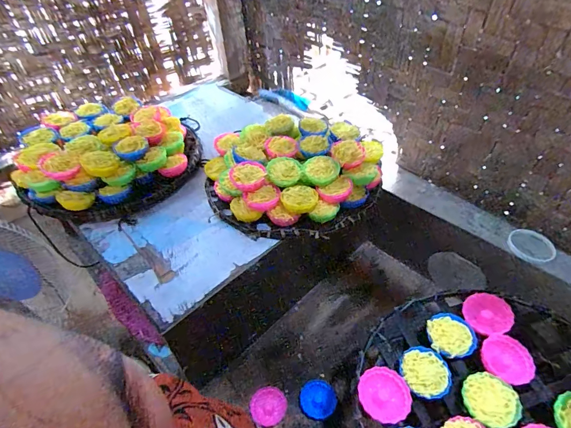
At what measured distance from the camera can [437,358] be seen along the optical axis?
0.459 m

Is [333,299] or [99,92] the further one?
[99,92]

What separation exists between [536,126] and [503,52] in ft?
0.490

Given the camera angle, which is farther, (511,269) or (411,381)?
(511,269)

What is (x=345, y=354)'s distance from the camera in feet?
2.334

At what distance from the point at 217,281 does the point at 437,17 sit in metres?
0.656

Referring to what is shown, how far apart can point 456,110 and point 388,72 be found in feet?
0.652

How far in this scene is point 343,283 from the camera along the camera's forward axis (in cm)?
80.5

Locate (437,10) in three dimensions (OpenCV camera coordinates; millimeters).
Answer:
(298, -399, 695)

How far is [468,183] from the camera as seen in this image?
83.7 cm

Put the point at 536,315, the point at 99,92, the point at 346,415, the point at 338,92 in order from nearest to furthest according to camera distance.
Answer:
the point at 536,315 → the point at 346,415 → the point at 99,92 → the point at 338,92

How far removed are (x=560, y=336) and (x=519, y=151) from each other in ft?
1.224

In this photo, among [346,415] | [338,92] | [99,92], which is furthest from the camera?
[338,92]

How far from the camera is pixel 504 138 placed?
0.719 m

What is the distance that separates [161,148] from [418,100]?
1.946 feet

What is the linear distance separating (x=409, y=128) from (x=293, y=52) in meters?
0.459

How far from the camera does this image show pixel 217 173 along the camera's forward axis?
0.687 m

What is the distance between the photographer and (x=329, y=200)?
600 millimetres

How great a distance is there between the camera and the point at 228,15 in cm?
113.9

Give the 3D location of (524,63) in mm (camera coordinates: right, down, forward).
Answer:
(416, -262, 618)

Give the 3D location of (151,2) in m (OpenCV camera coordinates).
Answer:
(-0.400, -0.631, 1.058)

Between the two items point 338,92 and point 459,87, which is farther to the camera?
point 338,92

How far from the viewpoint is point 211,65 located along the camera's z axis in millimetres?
1263
